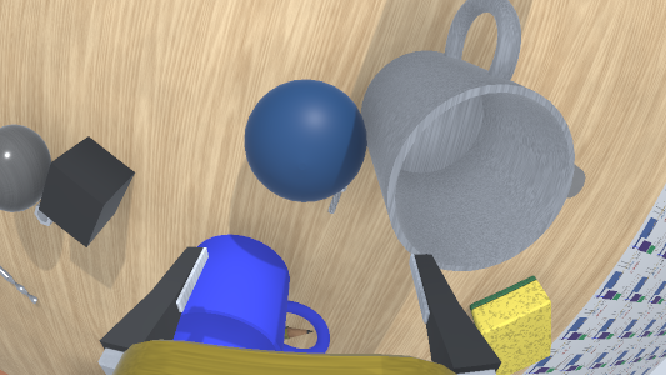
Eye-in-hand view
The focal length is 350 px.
How far does the camera sit from point (467,229)? (Unit: centimeters) Just the number. Answer: 17.3
How far does the camera sit from the bolt located at (335,201)? (Unit: centimeters) Just the number. Answer: 24.1
How far does the camera sit from the mug located at (470,151)? (Unit: centimeters) Just the number. Answer: 22.4
